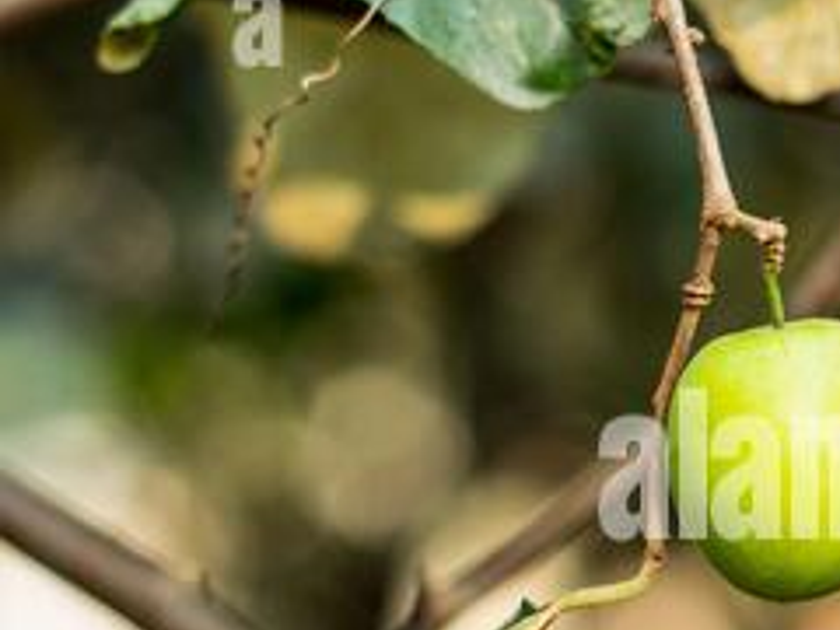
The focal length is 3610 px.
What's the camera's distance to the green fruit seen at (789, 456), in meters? 0.430 m
